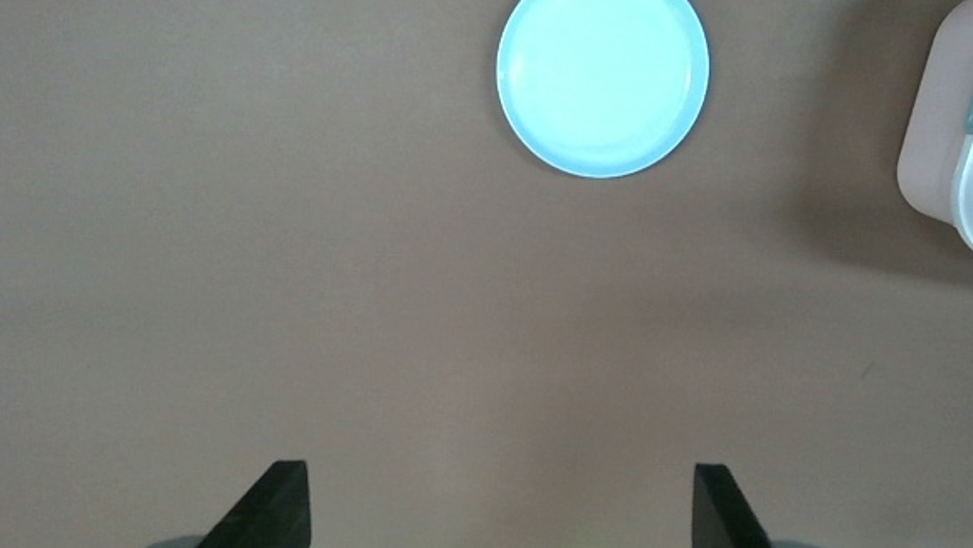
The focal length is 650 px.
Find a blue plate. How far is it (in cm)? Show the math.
Position in the image: (605, 46)
Endpoints: (498, 68), (708, 68)
Size in pixels = 708 - 498 = 210 px
Actual size ≈ 18.5 cm
Distance = focal length · actual size / size in pixels = 650 · 18.5 / 210 = 57.3 cm
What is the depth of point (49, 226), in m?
0.623
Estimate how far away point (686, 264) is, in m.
0.625
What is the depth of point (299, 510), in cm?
14.7
